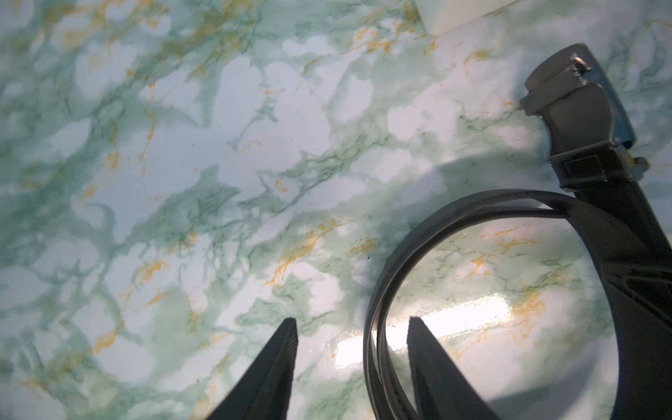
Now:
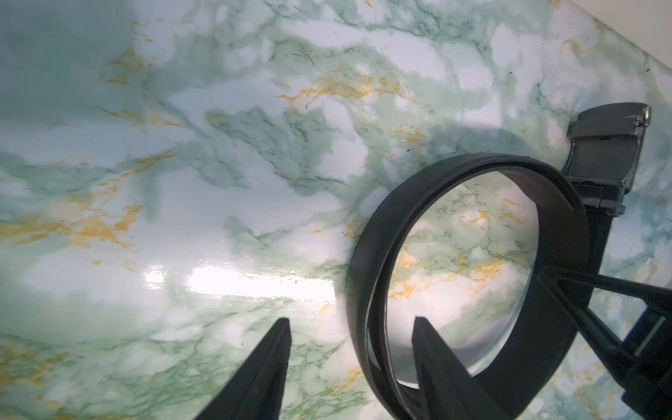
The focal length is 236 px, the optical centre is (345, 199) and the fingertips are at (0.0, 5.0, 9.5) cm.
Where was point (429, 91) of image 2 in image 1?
[360, 205]
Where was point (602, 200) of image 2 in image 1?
[605, 170]
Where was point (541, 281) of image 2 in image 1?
[613, 286]
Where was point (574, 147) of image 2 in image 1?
[548, 118]
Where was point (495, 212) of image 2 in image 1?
[492, 251]
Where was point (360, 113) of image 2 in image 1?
[318, 258]
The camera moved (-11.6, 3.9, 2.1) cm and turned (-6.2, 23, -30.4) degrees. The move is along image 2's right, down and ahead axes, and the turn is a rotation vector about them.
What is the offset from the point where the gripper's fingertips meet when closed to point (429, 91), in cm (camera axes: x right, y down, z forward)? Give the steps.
Same point in image 1: (360, 205)
Lens distortion: small
Corrected for the turn = (360, 205) rotated by (6.2, -23, 30.4) degrees = (268, 161)
Parallax in x = 268 - 429 = -161 px
Pixels from centre = 268 - 345 = -77 px
Depth = (focal length * move right - pixels from centre * move ahead) / parallax = (236 * (-11.6) - (-77) * 2.1) / (-161) = (-2737.6 - (-161.7)) / (-161) = -2575.9 / (-161) = 16.0 cm
Right of the camera: about 5.7 cm
Down from the camera: about -6.8 cm
From the fingertips = (right, down, depth) - fingertips = (5.7, -6.8, 16.0) - (0.0, 5.0, 9.5) = (5.7, -11.8, 6.5) cm
Between the fingers? no
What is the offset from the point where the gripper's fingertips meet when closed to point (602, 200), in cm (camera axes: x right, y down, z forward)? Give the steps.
Same point in image 1: (605, 170)
Lens distortion: small
Corrected for the turn = (605, 170) rotated by (6.2, -23, 30.4) degrees = (447, 236)
Parallax in x = 447 - 602 = -155 px
Pixels from centre = 447 - 345 = 102 px
Depth = (focal length * move right - pixels from centre * move ahead) / parallax = (236 * (-11.6) - 102 * 2.1) / (-155) = (-2737.6 - 214.2) / (-155) = -2951.8 / (-155) = 19.0 cm
Right of the camera = (x - centre x) * depth / focal length = (602 - 345) * 19.0 / 236 = 20.7 cm
Down from the camera = (y - centre y) * depth / focal length = (200 - 199) * 19.0 / 236 = 0.1 cm
From the fingertips = (right, down, depth) - fingertips = (20.7, 0.1, 19.0) - (0.0, 5.0, 9.5) = (20.7, -4.9, 9.5) cm
Between the fingers? no
